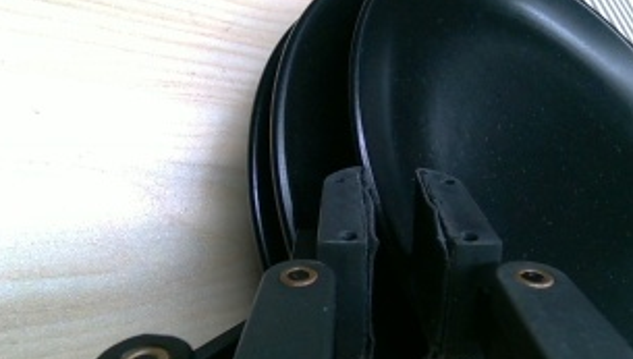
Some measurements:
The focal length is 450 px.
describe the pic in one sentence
A dark gripper's two fingers are over the edge of some stacked black plates on a pale wood-grain surface.
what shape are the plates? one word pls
Round
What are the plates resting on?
The plates are on a light wood-look surface.
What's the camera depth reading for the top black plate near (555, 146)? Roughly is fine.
around 20 cm
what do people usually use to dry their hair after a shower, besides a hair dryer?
A towel
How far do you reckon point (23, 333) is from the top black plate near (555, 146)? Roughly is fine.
around 20 cm
